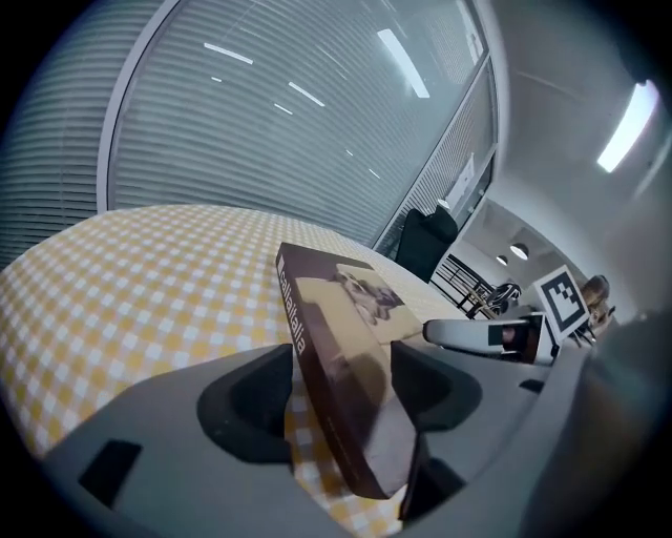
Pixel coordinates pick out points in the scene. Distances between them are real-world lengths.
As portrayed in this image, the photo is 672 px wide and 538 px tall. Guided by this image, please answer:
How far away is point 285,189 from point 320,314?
0.444m

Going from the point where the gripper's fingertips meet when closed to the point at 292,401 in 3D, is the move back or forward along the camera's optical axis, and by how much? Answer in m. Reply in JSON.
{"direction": "back", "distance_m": 0.023}

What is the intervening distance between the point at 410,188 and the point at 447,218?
0.355m

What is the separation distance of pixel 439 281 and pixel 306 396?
3234 mm

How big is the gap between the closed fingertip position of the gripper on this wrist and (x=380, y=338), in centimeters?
2.8

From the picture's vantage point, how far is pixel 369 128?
1.435 ft

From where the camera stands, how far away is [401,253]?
36.19 inches

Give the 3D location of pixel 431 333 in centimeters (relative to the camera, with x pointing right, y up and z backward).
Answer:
(9.3, -6.5, -13.9)

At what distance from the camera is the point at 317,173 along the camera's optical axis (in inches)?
18.26

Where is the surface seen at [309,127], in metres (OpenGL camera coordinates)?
(-0.080, 0.393, -0.352)

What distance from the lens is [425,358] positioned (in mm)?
63

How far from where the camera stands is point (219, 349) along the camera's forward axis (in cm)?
8.9

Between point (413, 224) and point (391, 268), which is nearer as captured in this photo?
point (391, 268)

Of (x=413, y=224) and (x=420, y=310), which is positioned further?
(x=413, y=224)

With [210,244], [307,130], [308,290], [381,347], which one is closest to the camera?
[381,347]

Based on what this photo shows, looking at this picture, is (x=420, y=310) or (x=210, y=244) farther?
(x=420, y=310)

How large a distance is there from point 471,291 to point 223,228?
7.644ft

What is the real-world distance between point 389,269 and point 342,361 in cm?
38.8

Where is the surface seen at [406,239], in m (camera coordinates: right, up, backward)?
(0.409, 0.178, -0.892)

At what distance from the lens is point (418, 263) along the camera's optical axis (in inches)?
39.75

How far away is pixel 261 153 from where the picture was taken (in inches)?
13.32

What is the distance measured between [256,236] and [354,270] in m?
0.167

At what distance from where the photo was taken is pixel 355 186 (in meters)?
0.576

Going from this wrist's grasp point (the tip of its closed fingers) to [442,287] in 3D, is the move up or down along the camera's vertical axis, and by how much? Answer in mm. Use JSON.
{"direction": "down", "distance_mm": 292}

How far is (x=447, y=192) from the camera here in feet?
3.377

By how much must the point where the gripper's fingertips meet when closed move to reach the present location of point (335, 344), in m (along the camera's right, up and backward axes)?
(-0.010, -0.004, -0.004)

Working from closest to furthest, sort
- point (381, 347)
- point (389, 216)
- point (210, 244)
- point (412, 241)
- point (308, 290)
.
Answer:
point (381, 347) → point (308, 290) → point (210, 244) → point (389, 216) → point (412, 241)
